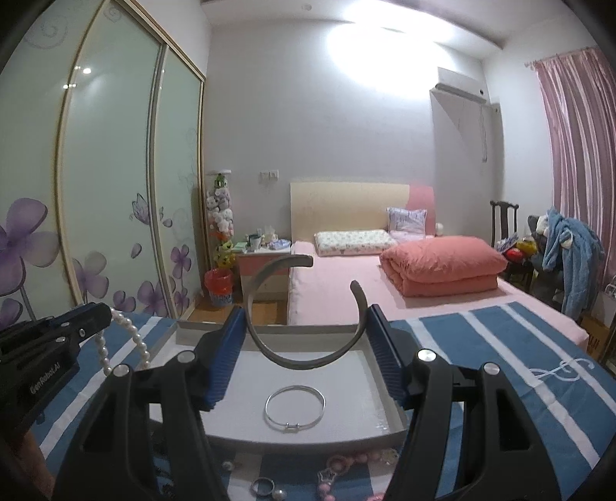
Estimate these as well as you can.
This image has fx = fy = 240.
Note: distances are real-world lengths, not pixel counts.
A straight line from the spot at (x=313, y=315) to the spot at (x=224, y=131) would be 1.94 meters long.
A straight line from the spot at (x=326, y=171) to the spot at (x=141, y=382) would be 2.25 meters long.
A straight line from the spot at (x=246, y=249) to the spot at (x=301, y=194) would be 0.70 meters long.
